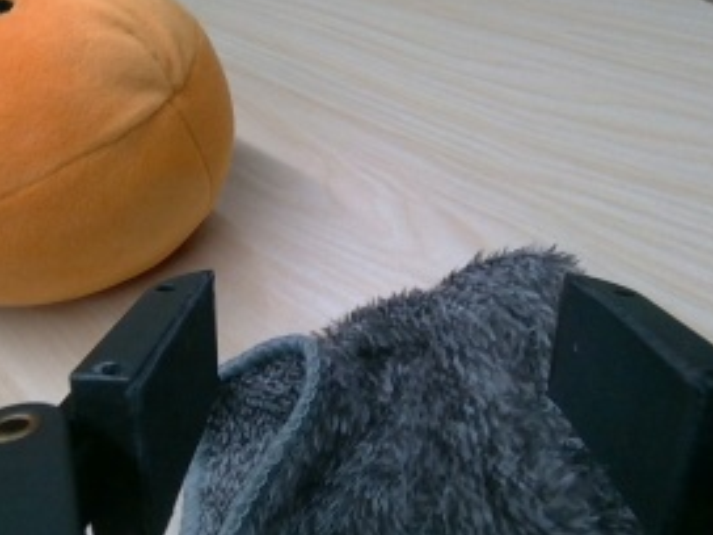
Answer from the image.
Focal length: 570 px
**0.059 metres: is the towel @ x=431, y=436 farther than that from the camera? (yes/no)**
Yes

